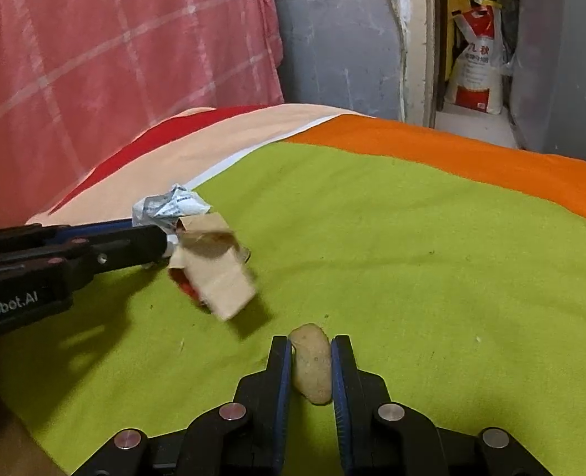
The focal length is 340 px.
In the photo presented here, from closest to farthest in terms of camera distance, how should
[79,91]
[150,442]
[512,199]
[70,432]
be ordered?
[150,442] < [70,432] < [512,199] < [79,91]

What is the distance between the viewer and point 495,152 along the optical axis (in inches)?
7.59

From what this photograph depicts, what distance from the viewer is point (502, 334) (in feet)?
0.356

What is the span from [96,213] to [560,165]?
0.314 meters

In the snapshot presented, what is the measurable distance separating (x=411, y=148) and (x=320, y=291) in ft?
0.386

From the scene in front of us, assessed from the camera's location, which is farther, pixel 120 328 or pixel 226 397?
pixel 120 328

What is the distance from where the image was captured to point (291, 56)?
0.587 m

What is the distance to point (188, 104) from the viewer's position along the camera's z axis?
37.7 cm

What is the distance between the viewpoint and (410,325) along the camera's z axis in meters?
0.121

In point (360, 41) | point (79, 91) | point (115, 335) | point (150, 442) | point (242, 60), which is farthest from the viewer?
point (360, 41)

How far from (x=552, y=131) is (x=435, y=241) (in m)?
0.949

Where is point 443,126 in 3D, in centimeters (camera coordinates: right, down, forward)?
(57.8, -43.9, 118.6)

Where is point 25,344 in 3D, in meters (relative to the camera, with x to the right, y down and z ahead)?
(-0.140, 0.052, 0.130)

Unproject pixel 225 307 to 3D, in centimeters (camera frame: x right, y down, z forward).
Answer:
(-2.5, 2.6, 12.4)

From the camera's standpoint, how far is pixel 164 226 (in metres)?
0.165

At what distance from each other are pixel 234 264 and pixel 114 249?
0.190 feet

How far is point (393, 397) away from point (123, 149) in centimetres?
28.9

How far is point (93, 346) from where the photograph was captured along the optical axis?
0.429ft

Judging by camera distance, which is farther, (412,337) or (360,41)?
(360,41)

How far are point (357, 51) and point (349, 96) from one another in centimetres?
9.6

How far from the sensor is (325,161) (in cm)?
19.8

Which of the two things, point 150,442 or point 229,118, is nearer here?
point 150,442

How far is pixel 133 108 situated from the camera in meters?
0.309
